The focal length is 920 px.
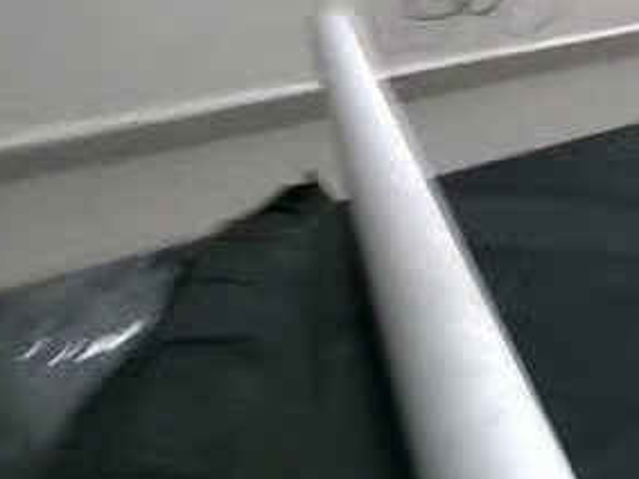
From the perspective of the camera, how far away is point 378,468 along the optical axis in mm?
253

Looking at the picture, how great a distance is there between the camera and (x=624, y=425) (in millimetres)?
266

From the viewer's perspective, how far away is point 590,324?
0.299 m

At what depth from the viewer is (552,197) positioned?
0.354 meters

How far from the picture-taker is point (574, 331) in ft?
0.971

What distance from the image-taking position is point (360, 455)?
0.256m

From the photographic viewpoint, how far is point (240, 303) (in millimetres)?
81

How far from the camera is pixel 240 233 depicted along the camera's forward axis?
9.8 cm
